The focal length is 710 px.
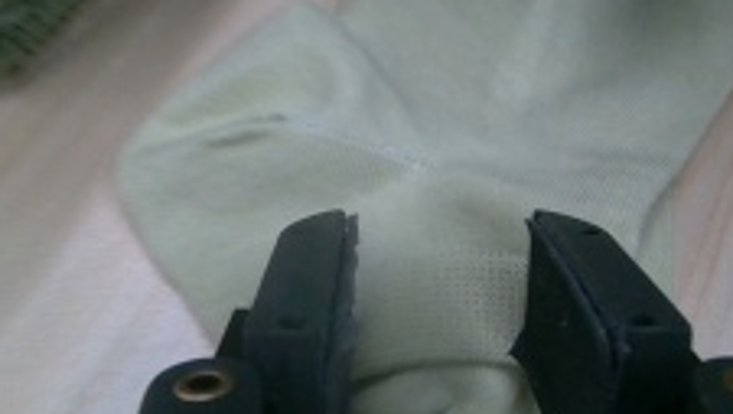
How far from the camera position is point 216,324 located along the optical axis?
111 millimetres

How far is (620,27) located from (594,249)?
99mm

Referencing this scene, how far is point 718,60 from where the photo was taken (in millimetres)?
169

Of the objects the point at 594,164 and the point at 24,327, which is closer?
the point at 24,327

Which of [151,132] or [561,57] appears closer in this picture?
[151,132]

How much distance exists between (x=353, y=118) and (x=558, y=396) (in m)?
0.067

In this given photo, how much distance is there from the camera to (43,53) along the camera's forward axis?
5.74 inches

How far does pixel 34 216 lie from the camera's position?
0.419 ft

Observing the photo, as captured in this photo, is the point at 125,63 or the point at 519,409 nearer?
the point at 519,409

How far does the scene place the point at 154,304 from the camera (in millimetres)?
122

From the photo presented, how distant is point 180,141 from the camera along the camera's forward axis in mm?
125

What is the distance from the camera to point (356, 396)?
0.100 metres

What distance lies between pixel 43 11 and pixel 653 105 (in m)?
0.131

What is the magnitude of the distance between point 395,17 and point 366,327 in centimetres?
8.4

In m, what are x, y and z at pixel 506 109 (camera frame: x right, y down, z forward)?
(0.029, -0.020, 0.147)

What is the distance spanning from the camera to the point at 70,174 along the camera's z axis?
0.133 meters

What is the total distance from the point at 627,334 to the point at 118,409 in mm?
81

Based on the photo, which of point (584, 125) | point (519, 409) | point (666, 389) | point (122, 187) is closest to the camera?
point (666, 389)

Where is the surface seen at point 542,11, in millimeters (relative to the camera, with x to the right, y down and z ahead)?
(41, -46, 167)

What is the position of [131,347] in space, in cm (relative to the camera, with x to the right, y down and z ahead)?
(-3.9, 2.4, 11.8)

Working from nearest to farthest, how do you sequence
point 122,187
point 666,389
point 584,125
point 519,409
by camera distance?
1. point 666,389
2. point 519,409
3. point 122,187
4. point 584,125

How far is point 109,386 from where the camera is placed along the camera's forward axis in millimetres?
114

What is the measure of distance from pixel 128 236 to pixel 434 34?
0.080 m
